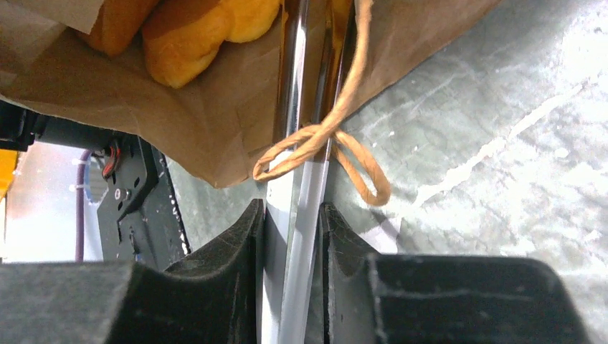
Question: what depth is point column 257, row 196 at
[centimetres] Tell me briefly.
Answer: About 19 centimeters from the camera.

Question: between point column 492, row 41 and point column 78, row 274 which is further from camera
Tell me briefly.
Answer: Point column 492, row 41 is the farther one.

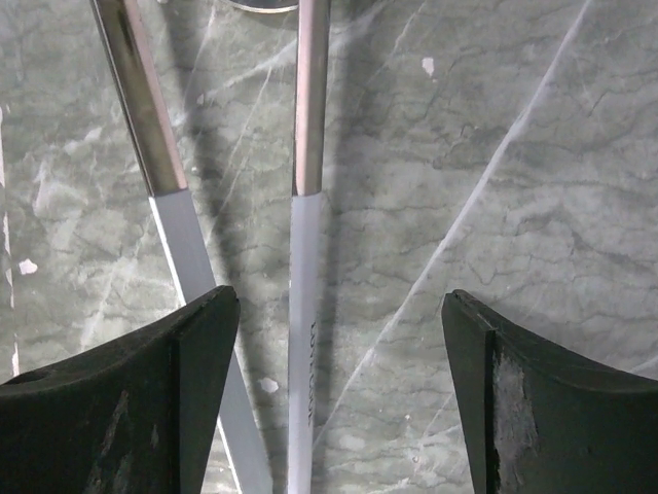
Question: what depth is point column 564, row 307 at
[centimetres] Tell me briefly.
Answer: About 15 centimeters from the camera.

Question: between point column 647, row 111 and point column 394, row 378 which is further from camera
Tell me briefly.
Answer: Point column 394, row 378 is the farther one.

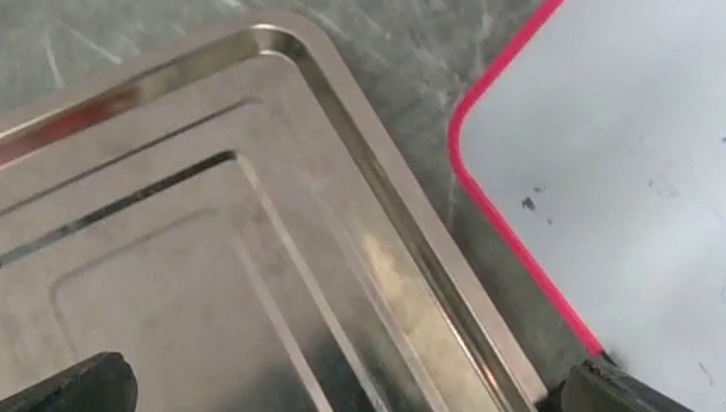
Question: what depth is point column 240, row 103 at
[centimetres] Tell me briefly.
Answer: About 38 centimeters from the camera.

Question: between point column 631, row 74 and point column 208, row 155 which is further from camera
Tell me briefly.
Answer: Point column 208, row 155 is the farther one.

